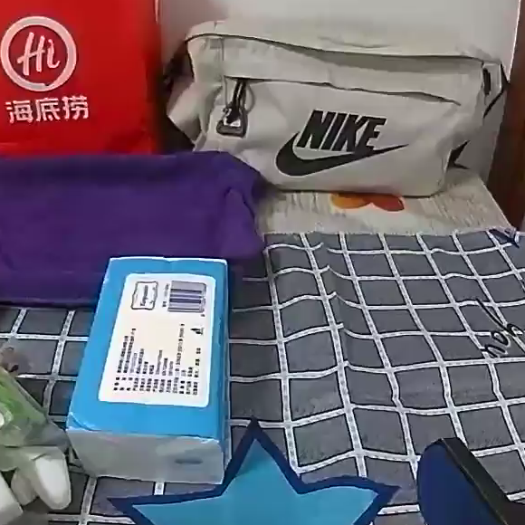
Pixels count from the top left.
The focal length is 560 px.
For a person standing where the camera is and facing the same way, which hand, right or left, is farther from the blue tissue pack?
right
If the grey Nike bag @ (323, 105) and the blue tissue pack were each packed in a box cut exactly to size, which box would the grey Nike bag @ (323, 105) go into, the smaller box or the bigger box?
the bigger box
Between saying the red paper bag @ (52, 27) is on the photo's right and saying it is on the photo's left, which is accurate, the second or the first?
the second
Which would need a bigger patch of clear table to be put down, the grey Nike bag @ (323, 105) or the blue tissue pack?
the grey Nike bag
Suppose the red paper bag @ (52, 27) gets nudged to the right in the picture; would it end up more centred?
yes
